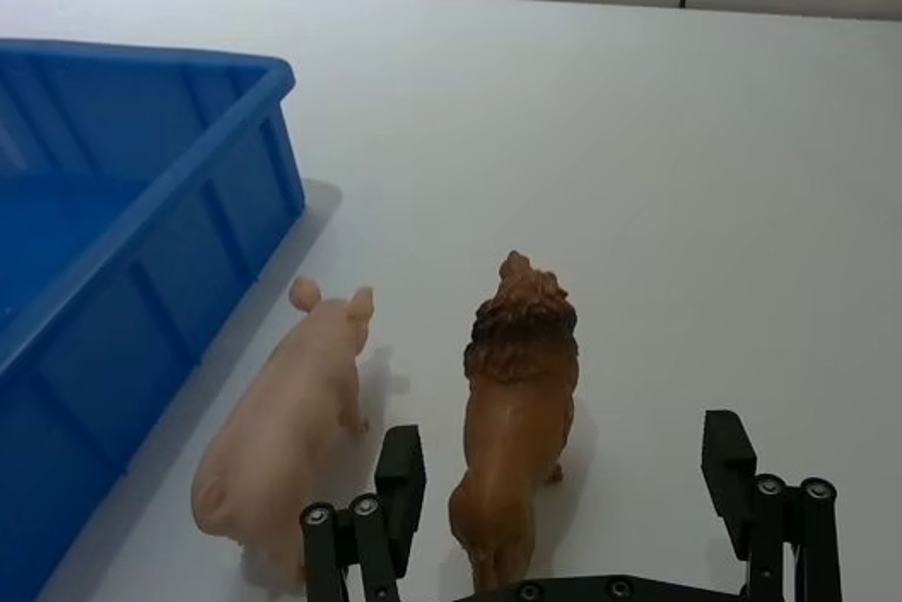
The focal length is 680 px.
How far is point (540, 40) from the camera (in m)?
0.475
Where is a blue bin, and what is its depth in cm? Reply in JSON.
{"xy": [173, 67], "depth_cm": 29.9}
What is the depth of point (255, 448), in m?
0.180
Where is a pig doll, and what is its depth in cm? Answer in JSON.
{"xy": [287, 442], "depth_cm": 18.5}
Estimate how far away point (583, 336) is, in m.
0.277
